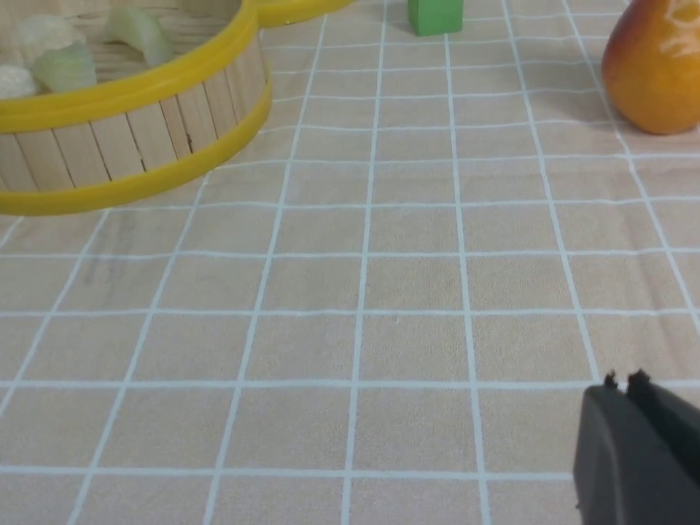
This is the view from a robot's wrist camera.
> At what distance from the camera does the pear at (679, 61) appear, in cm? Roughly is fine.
about 35 centimetres
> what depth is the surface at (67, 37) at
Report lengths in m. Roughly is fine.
about 0.46 metres
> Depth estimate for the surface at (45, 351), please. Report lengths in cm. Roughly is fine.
about 30 centimetres
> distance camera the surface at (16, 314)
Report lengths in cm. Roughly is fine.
about 31 centimetres
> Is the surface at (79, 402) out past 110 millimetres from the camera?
yep
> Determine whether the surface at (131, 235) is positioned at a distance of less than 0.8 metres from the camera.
yep
